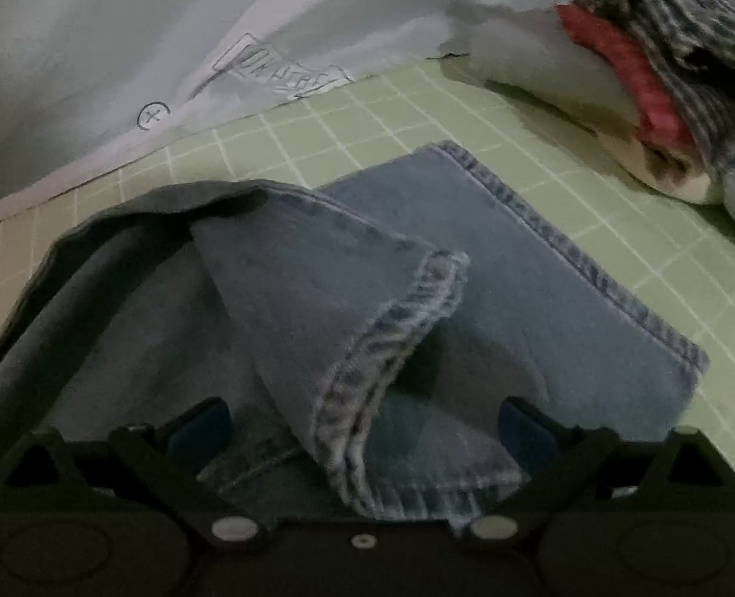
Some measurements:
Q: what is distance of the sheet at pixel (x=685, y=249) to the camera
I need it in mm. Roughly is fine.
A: 228 mm
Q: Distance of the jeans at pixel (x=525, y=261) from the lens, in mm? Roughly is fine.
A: 219 mm
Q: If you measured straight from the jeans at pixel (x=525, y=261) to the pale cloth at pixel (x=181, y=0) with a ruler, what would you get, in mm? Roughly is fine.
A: 295 mm
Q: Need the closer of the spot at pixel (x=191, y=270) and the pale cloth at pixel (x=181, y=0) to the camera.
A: the spot at pixel (x=191, y=270)
